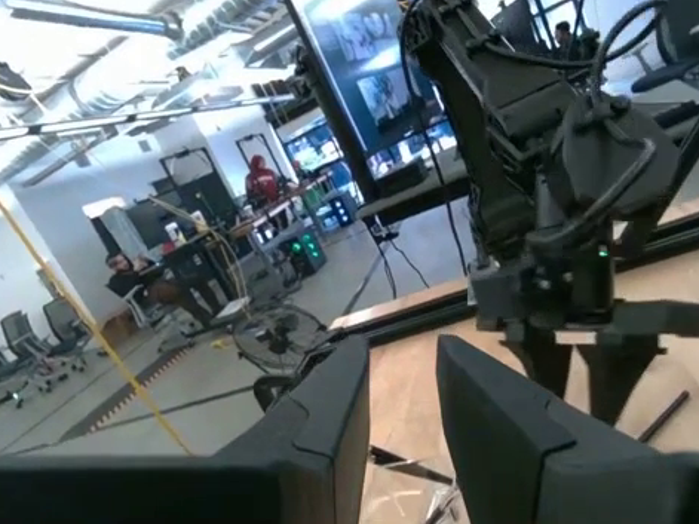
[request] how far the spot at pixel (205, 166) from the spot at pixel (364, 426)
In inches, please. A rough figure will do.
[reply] around 213 inches
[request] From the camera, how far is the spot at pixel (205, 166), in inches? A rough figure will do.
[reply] around 204 inches
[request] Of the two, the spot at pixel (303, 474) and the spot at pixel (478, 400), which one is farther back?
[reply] the spot at pixel (478, 400)
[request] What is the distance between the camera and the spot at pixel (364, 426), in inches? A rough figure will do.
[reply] around 3 inches
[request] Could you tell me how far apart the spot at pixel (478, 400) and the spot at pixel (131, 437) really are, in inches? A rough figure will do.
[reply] around 144 inches
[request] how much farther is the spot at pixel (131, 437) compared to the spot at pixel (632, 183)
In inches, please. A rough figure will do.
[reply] around 115 inches
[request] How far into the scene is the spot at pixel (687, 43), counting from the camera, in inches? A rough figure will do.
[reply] around 143 inches
